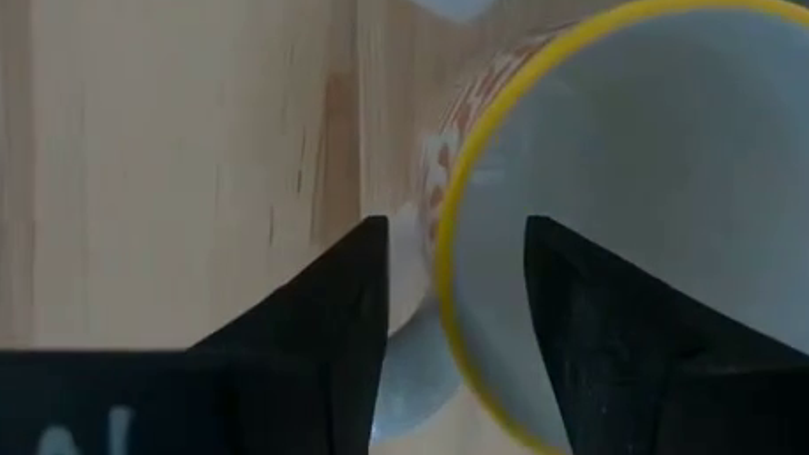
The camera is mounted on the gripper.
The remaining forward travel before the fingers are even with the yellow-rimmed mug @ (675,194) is 3 cm.
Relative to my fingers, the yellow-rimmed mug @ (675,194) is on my right.
